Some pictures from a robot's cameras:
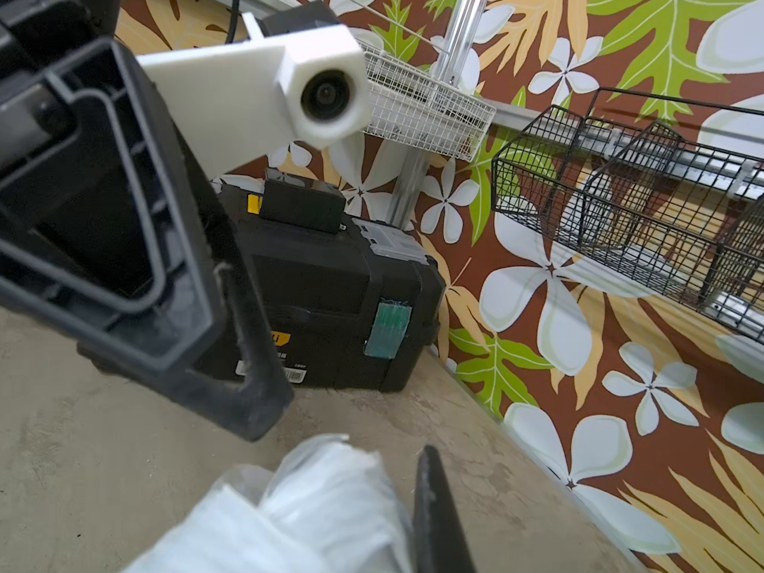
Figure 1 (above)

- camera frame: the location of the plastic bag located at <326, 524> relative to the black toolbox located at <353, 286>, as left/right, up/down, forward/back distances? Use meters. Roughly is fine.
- left 0.00 m, then down 0.02 m, then back 0.39 m
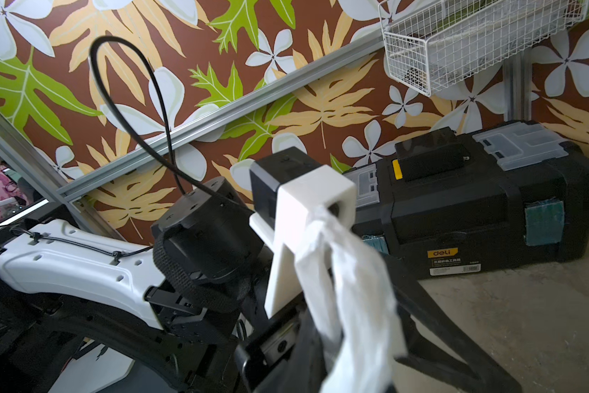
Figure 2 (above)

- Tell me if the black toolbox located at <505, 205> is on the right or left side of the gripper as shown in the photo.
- right
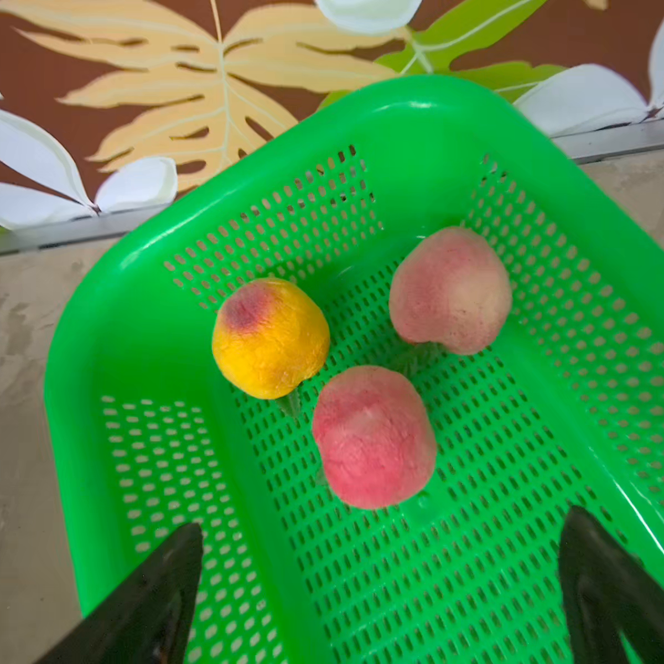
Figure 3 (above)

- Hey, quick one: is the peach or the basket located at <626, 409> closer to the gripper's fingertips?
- the peach
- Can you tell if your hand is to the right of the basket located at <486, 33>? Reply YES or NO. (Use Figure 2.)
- NO
